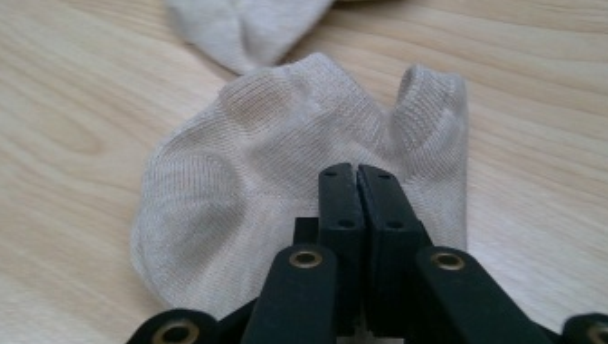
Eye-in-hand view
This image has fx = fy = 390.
Which lies at a shorter distance from the camera: the spot at (321, 241) or the spot at (301, 145)? Answer: the spot at (321, 241)
distance camera the spot at (75, 254) Answer: 4.4 inches
which one closer to camera, the spot at (78, 147) or the spot at (522, 44)? Answer: the spot at (78, 147)
Looking at this photo, what's the depth of the spot at (328, 89)? Answer: 4.5 inches
what is distance of the spot at (125, 301) to the camera Answer: 4.1 inches
Distance between the spot at (328, 89) and the spot at (125, 301) please Answer: 3.1 inches
Not the pixel distance, the real one: how far is the spot at (522, 44) from the spot at (321, 241)? Answer: 5.0 inches
